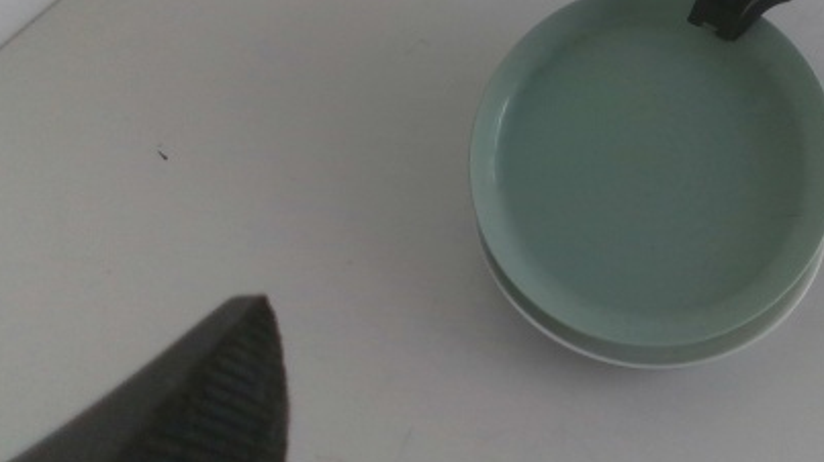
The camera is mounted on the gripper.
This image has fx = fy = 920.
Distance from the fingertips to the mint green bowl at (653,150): 34 cm.
